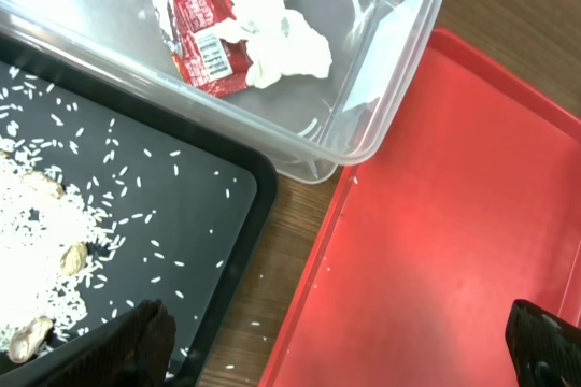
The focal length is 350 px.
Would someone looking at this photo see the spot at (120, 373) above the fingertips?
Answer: No.
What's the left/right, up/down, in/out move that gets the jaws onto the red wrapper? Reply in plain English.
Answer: Roughly 8.8 cm to the left, 4.7 cm up and 18.9 cm forward.
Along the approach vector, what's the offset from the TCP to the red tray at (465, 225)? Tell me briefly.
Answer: Still 21.3 cm.
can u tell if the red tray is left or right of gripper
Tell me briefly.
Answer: Looks like right.
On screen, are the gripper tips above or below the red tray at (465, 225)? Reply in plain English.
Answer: In the photo, the gripper tips are below the red tray at (465, 225).
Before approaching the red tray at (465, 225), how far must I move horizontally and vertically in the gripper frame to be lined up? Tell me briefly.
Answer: It's 11.8 cm to the right and 9.9 cm down.
